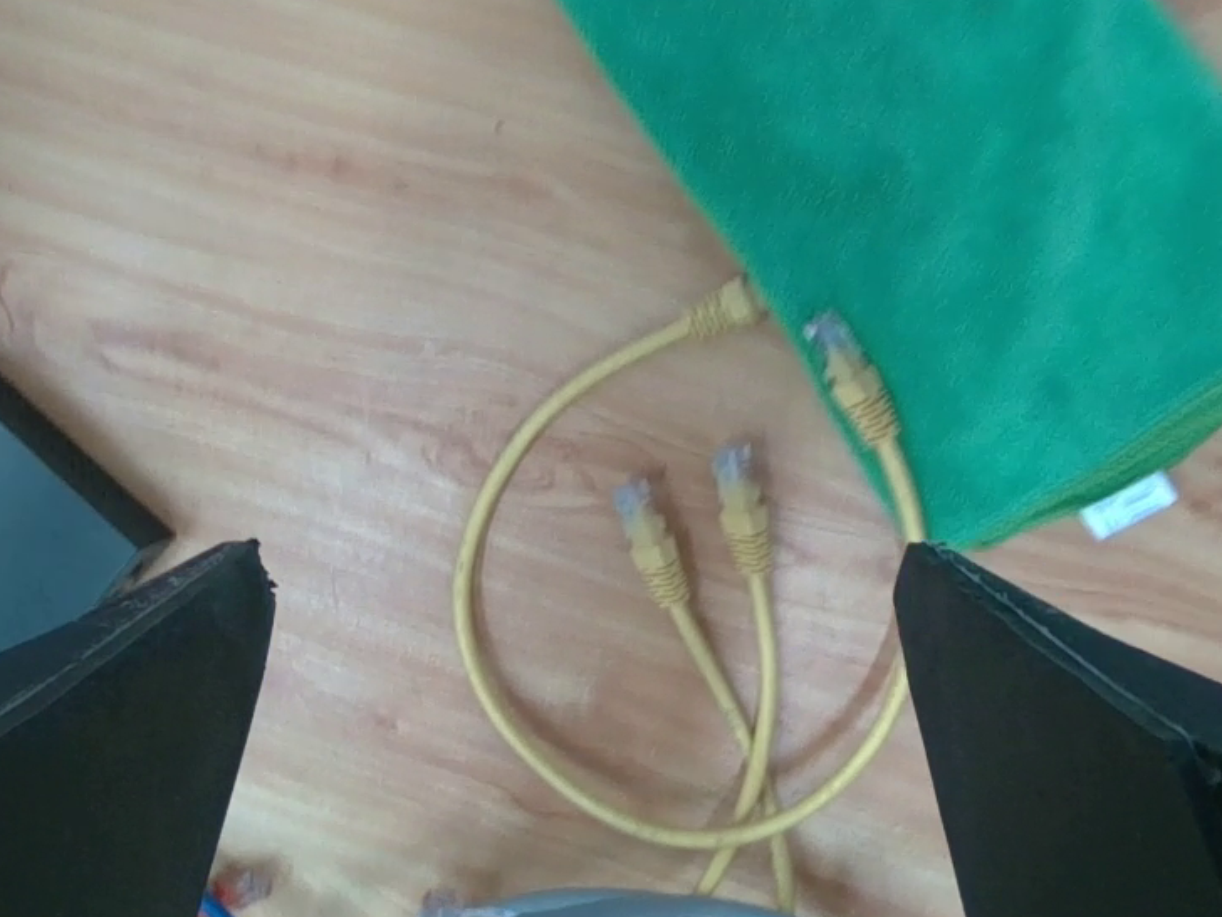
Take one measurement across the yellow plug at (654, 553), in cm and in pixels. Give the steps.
True size ≈ 4.6 cm
Edge pixels: (631, 481), (673, 609)
Size in the image = √((673 - 631)² + (609 - 481)²) = 135 px
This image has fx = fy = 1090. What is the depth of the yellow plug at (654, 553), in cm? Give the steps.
Distance from the camera = focal length · true size / size in the image = 1090 · 4.6 / 135 = 37.1 cm
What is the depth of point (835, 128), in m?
0.325
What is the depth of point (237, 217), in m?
0.373
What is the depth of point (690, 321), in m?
0.350
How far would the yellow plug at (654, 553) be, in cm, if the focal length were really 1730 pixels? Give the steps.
Distance from the camera = focal length · true size / size in the image = 1730 · 4.6 / 135 = 58.9 cm
